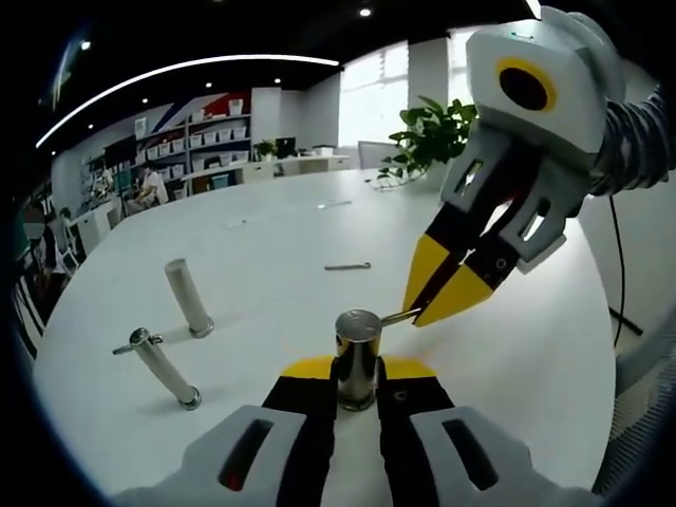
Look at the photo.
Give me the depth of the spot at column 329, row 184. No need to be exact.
764 mm.
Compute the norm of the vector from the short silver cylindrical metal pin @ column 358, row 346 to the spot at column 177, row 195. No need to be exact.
5208 mm.
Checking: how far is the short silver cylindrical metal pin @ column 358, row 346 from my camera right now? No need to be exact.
87 mm.
